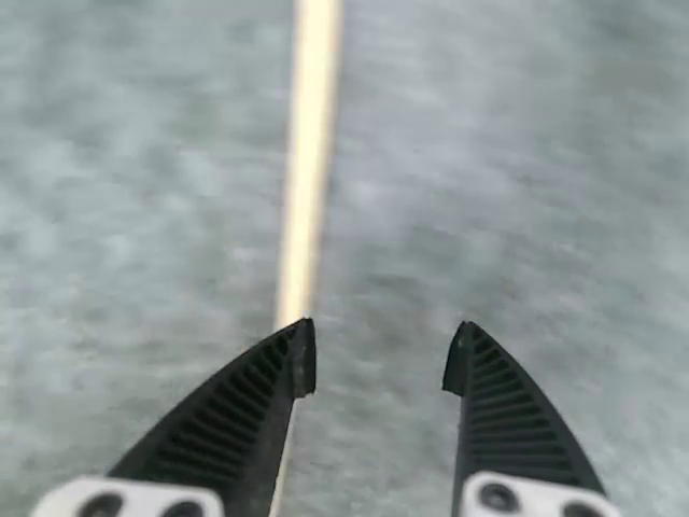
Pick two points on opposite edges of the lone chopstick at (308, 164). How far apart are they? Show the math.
Physical size ≈ 1.0 cm
Opposite edges: (289, 163), (327, 165)
Size in pixels = sqrt((327 - 289)^2 + (165 - 163)^2) = 38 px
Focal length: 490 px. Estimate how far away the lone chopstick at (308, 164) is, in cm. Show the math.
Distance from the camera = focal length * physical size / size in pixels = 490 * 1.0 / 38 = 12.9 cm
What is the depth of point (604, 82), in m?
0.130
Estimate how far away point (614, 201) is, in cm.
14.2
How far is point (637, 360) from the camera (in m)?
0.166
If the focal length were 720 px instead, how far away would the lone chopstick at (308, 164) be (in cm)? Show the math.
Distance from the camera = focal length * physical size / size in pixels = 720 * 1.0 / 38 = 18.9 cm
